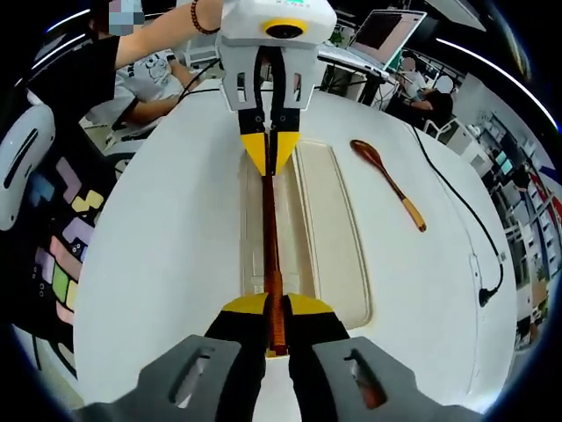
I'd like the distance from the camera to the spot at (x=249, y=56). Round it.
11 cm
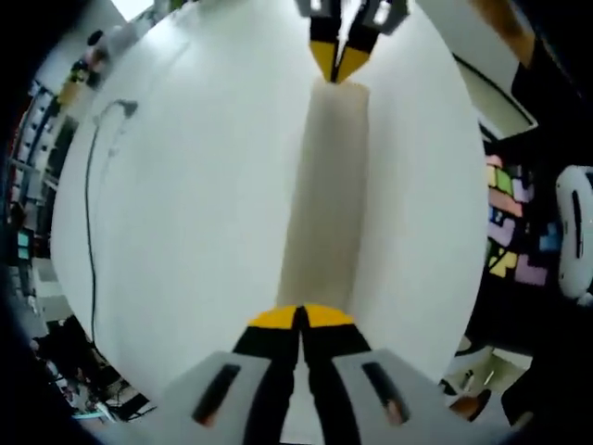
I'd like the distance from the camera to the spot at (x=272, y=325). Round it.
8 cm
